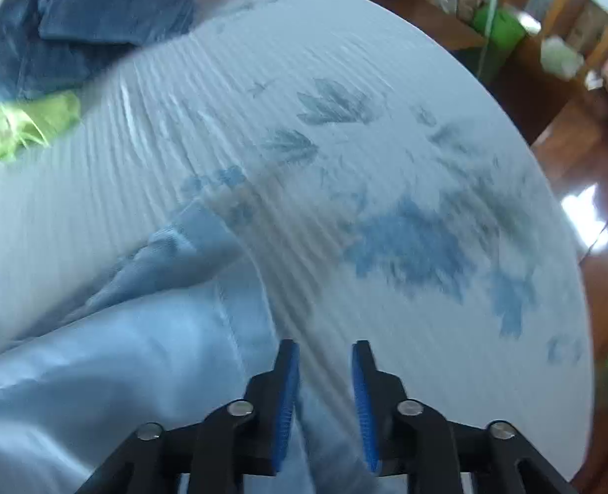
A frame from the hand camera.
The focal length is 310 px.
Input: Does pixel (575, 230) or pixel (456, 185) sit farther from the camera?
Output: pixel (575, 230)
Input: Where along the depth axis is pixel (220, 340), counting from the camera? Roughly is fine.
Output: ~14 centimetres
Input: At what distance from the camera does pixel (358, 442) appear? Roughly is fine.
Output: ~13 centimetres
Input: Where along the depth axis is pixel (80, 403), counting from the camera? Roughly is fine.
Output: ~13 centimetres
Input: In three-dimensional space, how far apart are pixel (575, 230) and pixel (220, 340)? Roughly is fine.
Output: ~158 centimetres
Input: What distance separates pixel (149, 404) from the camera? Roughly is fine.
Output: ~13 centimetres
